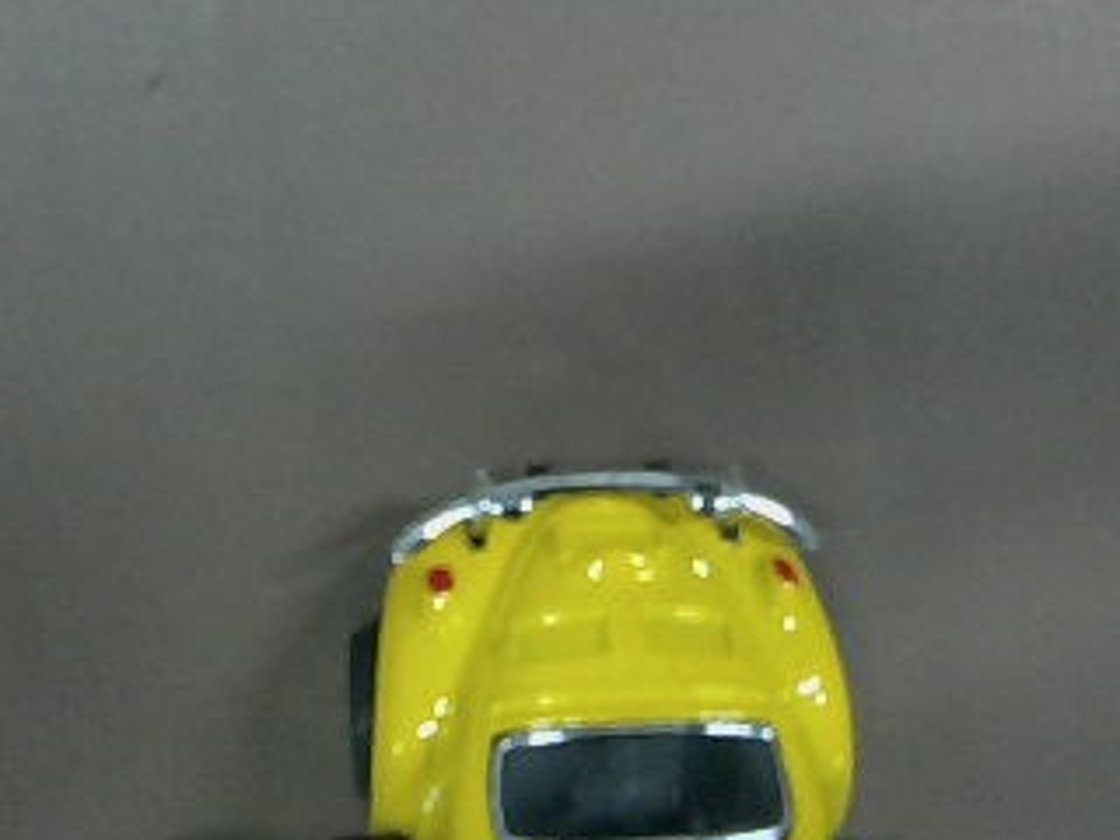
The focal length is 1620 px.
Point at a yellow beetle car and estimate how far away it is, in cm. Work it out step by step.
Location: (596, 684)
Edges: (376, 831), (834, 831)
Apparent size = 834 - 376 = 458 px
True size ≈ 4.1 cm
Distance = focal length * true size / apparent size = 1620 * 4.1 / 458 = 14.5 cm
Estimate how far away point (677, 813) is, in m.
0.139
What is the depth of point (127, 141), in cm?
16.2
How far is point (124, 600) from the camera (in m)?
0.170
